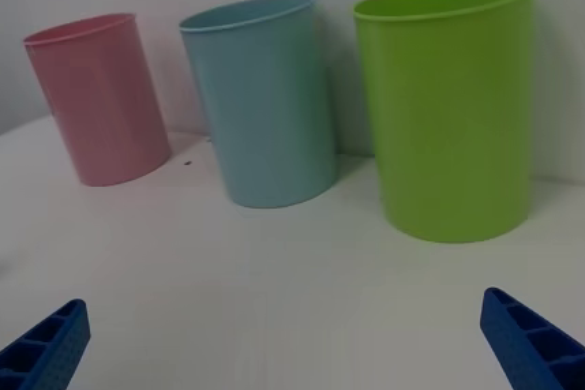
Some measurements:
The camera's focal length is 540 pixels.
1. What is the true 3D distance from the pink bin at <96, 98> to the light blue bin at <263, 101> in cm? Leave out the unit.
26.6
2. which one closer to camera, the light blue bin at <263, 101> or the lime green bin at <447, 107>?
lime green bin
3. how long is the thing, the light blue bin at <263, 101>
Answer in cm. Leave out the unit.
25.3
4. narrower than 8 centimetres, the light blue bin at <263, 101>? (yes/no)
No.
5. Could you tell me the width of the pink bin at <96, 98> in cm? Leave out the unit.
14.2
